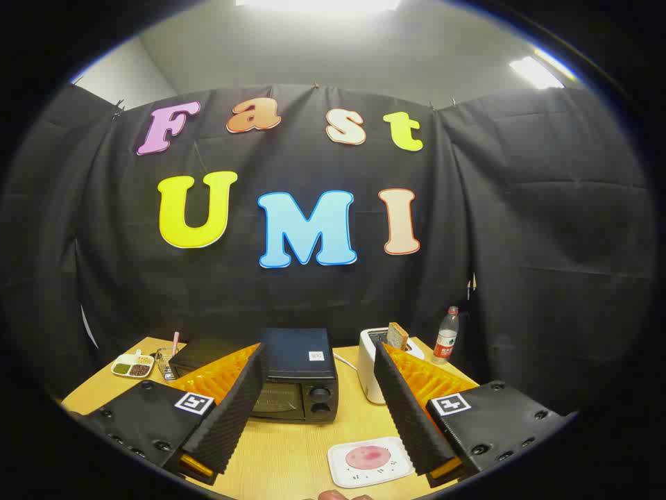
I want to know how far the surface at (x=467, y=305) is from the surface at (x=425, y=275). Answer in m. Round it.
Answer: 0.32 m
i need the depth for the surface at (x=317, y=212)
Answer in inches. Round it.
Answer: 32 in
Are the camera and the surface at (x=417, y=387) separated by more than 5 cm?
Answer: Yes
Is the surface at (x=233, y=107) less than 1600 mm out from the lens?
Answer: Yes
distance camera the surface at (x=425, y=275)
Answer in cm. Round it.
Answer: 90 cm
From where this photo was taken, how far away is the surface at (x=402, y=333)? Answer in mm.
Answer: 478 mm
